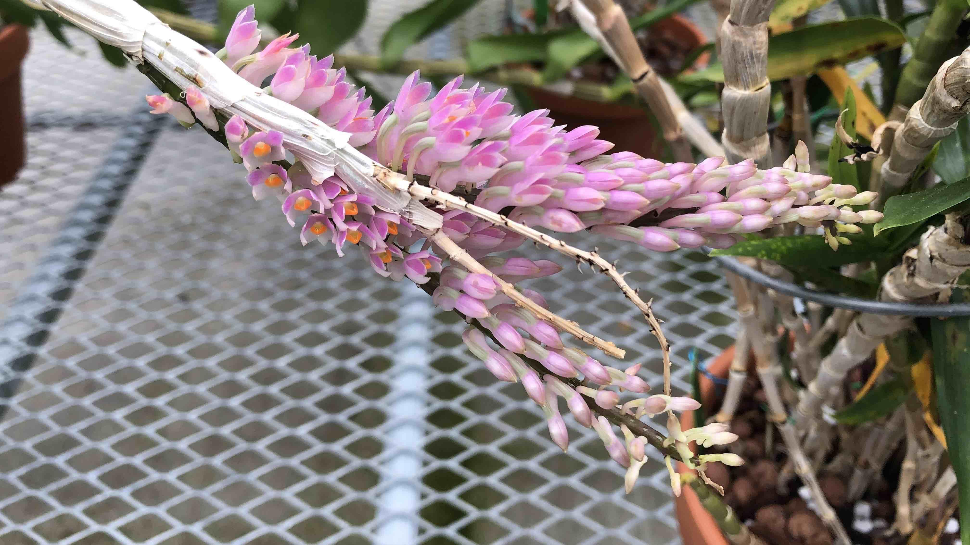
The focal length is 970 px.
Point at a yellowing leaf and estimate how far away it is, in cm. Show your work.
Location: (926, 393)
Edges: (922, 355), (943, 447)
Apparent size = √((943 - 922)² + (447 - 355)²) = 94 px
Physical size ≈ 3.7 cm
Depth = focal length × physical size / apparent size = 970 × 3.7 / 94 = 38.2 cm
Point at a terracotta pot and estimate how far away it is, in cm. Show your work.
Location: (621, 114)
Edges: (570, 126), (706, 41)
Apparent size = √((706 - 570)² + (126 - 41)²) = 160 px
Physical size ≈ 11.9 cm
Depth = focal length × physical size / apparent size = 970 × 11.9 / 160 = 72.1 cm
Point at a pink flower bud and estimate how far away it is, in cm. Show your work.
Location: (555, 421)
Edges: (546, 389), (564, 451)
Apparent size = √((564 - 546)² + (451 - 389)²) = 65 px
Physical size ≈ 1.6 cm
Depth = focal length × physical size / apparent size = 970 × 1.6 / 65 = 23.9 cm
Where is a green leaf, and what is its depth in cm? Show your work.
Location: (820, 46)
Edges: (684, 79), (901, 29)
Apparent size = √((901 - 684)² + (79 - 29)²) = 223 px
Physical size ≈ 8.5 cm
Depth = focal length × physical size / apparent size = 970 × 8.5 / 223 = 37.0 cm
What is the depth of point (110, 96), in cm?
80.7
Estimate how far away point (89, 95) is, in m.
0.806
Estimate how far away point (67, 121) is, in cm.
79.6
